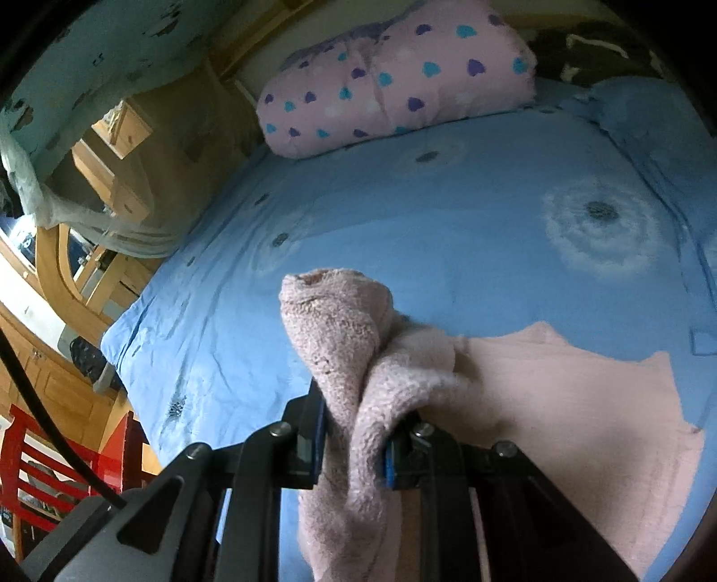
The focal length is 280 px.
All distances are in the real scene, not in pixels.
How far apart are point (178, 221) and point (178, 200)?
104mm

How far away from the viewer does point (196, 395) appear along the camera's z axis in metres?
0.423

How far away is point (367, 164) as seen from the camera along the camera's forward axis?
24.17 inches

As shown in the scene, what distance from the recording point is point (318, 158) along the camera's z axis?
0.833 meters

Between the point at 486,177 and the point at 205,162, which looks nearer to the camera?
the point at 486,177

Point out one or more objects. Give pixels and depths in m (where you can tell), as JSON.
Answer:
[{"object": "red chair", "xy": [58, 466]}, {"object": "bedspread", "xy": [403, 233], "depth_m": 0.396}, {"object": "sweater", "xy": [340, 340], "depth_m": 0.106}, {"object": "garment", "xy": [559, 403]}]

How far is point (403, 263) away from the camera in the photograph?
36.1cm

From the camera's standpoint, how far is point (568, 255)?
0.232 metres

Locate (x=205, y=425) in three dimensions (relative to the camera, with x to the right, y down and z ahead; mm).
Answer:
(-224, 187, 364)

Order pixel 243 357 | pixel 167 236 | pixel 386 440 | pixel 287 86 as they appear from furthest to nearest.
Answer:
1. pixel 167 236
2. pixel 287 86
3. pixel 243 357
4. pixel 386 440

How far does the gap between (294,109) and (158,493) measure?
0.921 m

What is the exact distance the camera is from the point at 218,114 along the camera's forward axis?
1.105 metres

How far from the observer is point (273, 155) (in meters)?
1.203

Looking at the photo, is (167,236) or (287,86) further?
(167,236)

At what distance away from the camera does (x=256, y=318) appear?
462 mm

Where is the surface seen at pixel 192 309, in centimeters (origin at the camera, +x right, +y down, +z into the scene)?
(-41.2, 0.7, 65.4)

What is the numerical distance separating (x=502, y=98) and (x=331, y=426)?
0.723m

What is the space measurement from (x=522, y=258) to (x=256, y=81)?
1.638 m
